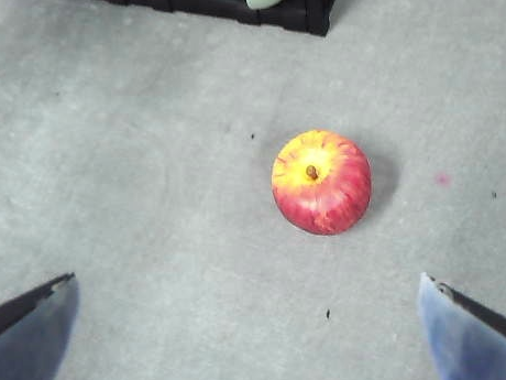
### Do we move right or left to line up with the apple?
right

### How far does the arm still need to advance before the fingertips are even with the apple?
about 20.4 centimeters

